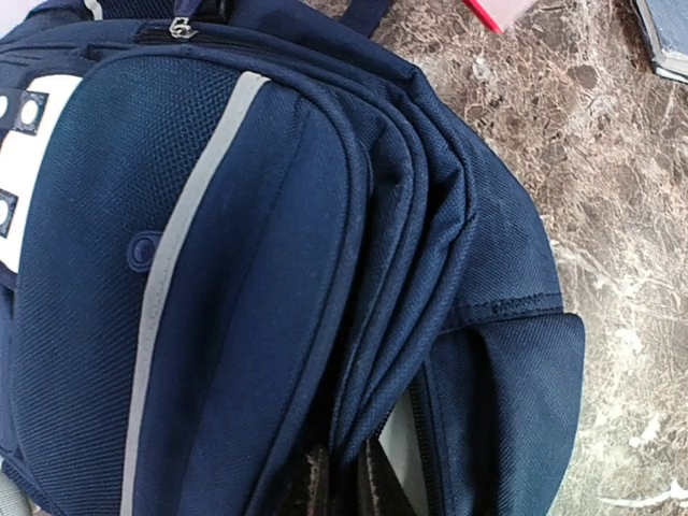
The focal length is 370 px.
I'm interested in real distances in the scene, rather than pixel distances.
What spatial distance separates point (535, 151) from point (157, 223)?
157 millimetres

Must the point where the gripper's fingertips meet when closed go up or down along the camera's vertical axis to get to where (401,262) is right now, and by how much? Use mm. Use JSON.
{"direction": "up", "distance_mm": 53}

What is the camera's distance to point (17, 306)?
11.5cm

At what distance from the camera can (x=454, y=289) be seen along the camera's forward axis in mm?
101

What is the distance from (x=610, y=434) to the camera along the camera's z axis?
11.9 centimetres

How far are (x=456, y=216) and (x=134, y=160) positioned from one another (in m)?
0.104

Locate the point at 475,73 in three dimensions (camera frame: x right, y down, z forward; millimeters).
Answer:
(70, -93, 159)

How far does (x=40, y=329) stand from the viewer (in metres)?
0.113

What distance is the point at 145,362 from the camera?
0.104 meters

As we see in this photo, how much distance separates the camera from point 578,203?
13.8 cm

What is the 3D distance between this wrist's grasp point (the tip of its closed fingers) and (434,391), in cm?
3.4

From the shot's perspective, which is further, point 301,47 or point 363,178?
point 301,47

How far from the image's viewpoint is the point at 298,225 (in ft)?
0.333

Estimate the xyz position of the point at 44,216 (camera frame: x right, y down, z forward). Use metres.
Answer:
(-0.115, -0.017, 0.114)

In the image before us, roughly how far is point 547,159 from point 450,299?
0.096 metres

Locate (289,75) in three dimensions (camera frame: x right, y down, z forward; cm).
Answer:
(-1.4, -5.9, 10.8)

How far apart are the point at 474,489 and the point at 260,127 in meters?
0.130

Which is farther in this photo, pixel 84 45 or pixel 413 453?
pixel 84 45

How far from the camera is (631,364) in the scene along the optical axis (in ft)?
0.398

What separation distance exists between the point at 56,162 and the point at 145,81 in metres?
0.050

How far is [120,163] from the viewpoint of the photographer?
109 millimetres

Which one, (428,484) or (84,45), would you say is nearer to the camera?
(428,484)

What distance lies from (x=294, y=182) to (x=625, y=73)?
0.599ft

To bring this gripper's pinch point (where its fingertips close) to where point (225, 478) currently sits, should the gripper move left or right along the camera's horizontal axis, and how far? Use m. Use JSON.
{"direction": "left", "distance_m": 0.035}

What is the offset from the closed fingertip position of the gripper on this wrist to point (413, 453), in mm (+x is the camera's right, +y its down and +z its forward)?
(23, 8, 13)
